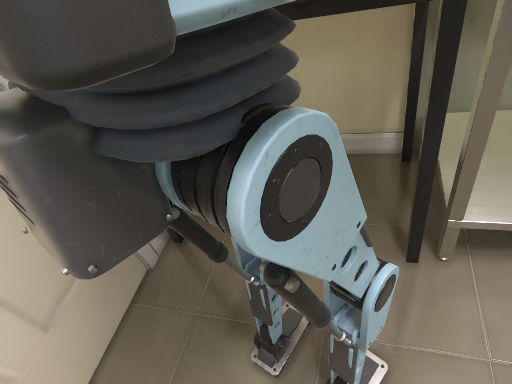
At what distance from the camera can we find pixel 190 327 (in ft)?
3.508

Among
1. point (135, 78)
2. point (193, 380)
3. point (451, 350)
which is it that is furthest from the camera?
point (193, 380)

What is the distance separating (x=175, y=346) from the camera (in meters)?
1.035

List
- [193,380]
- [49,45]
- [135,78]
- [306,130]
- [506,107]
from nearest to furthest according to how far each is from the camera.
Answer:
1. [49,45]
2. [135,78]
3. [306,130]
4. [193,380]
5. [506,107]

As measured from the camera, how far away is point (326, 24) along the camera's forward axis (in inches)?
43.92

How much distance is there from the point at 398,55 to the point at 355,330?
92.6 centimetres

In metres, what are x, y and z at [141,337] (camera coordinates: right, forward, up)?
(-0.361, 1.081, -0.459)

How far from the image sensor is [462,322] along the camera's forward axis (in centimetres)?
90.3

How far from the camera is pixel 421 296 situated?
0.974 m

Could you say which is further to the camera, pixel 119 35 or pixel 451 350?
pixel 451 350

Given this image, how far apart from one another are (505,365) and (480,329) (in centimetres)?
9.0

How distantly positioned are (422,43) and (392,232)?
0.592 meters

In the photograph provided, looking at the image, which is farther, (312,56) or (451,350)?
(312,56)

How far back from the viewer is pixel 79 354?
0.973 metres

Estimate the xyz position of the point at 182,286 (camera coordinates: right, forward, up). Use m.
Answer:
(-0.253, 1.181, -0.326)

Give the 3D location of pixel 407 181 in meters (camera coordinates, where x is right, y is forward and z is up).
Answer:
(0.567, 1.282, 0.039)

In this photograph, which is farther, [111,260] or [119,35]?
[111,260]

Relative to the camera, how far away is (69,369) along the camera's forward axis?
0.942 metres

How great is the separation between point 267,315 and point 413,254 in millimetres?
508

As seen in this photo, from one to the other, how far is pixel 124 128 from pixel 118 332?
1.106 metres

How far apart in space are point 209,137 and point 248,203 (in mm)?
45

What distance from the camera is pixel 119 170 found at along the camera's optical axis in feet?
0.751

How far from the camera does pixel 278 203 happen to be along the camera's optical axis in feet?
0.708
